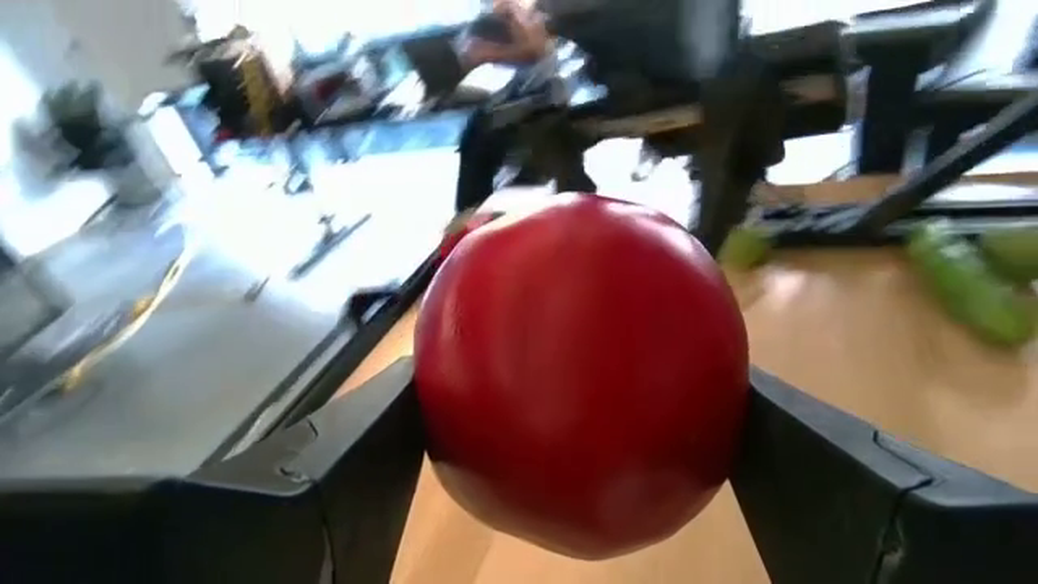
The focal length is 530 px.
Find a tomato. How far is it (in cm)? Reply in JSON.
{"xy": [581, 362], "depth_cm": 8.0}
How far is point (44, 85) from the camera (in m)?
3.62
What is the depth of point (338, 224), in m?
3.64
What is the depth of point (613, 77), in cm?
26.3
